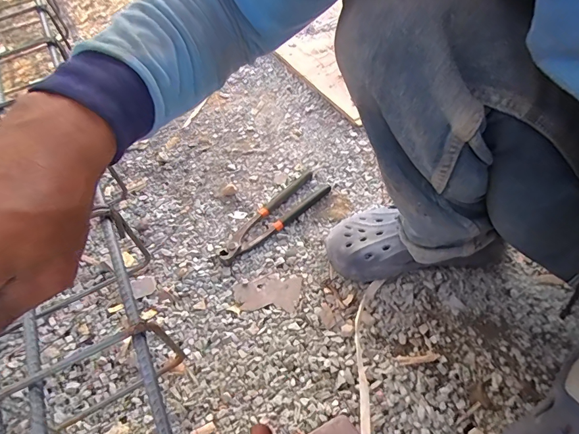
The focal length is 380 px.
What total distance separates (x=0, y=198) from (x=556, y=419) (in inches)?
20.08

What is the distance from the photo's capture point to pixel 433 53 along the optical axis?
0.737 ft

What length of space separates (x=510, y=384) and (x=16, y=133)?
55.4 centimetres

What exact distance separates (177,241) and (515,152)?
476mm

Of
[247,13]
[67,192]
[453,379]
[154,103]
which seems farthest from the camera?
[453,379]

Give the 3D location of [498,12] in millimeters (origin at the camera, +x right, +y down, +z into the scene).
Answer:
(114, -112, 212)

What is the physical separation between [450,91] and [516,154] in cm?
8.7

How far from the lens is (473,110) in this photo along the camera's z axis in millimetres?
242

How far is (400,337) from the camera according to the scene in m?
0.50

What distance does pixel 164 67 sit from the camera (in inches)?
9.58

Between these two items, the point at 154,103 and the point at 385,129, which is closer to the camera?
the point at 154,103

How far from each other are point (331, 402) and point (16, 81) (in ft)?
3.13

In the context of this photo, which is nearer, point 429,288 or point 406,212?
point 406,212

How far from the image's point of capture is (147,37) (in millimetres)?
245

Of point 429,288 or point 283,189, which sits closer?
point 429,288

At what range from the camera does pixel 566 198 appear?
1.039ft

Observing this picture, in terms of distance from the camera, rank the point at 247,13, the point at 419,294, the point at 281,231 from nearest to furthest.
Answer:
the point at 247,13 → the point at 419,294 → the point at 281,231

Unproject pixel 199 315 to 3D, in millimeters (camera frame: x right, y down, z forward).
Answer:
(-127, 140, 525)

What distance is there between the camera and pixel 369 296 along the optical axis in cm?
53.2

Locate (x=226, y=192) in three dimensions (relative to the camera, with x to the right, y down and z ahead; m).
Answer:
(-0.111, -0.043, 0.651)

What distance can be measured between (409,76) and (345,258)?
0.30 meters

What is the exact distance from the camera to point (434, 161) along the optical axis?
1.001 feet

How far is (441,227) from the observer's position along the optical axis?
0.43m
